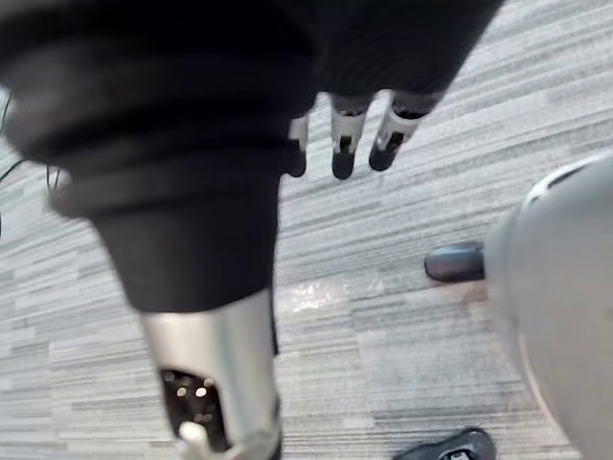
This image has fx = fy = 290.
- If I'm looking through this camera, how far away is the point at (x=407, y=291)?
- about 19.9 inches
- The point at (x=583, y=229) — depth?
- about 6.0 inches
- What's the 3D distance the point at (x=419, y=92) to the point at (x=545, y=287)?
- about 7.4 inches
- Length of the straight line joining the point at (x=407, y=291) and the point at (x=583, y=229)?
- about 14.4 inches
- I wonder if the point at (x=347, y=80) is further away from the camera than the point at (x=545, y=287). (yes/no)
- no
- Distance between the point at (x=347, y=80) and the point at (x=194, y=309) please
- about 2.4 inches
